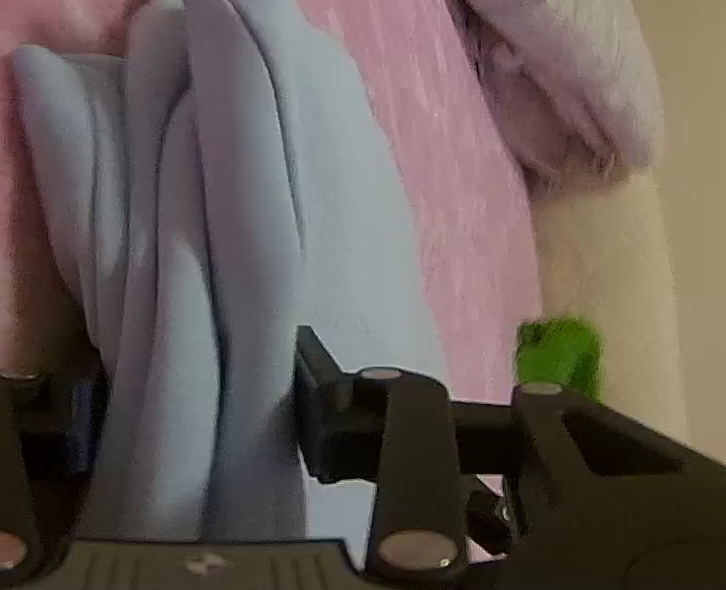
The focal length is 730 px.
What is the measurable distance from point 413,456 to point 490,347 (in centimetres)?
66.4

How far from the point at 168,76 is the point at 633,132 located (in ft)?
3.803

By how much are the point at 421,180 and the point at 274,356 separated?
43.6 centimetres

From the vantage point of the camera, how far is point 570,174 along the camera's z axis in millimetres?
1326

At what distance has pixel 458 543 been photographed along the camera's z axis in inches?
2.74

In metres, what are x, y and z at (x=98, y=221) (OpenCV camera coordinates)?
(-0.049, -0.013, 0.129)

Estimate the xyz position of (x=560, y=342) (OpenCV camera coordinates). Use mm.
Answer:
(265, 69, 960)

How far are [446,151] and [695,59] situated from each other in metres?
1.172

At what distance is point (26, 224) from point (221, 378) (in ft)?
0.161

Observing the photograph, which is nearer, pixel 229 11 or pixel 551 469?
pixel 551 469

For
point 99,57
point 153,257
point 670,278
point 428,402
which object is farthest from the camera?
point 670,278

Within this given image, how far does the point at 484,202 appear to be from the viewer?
2.763 ft

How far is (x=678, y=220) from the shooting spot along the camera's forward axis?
1461mm

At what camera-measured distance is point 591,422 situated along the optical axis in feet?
0.307

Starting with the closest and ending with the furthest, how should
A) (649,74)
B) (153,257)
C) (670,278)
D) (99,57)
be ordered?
(153,257)
(99,57)
(649,74)
(670,278)

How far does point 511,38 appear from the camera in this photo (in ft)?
3.075

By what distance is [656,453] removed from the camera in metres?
0.085

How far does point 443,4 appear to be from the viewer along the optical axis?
80.8 cm

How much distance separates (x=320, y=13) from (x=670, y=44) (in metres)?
1.454

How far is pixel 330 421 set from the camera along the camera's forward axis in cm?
10.6

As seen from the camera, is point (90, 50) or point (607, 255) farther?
point (607, 255)

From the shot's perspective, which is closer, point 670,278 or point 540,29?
point 540,29

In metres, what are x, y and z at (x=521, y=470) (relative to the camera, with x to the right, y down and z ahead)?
(0.021, 0.023, 0.091)
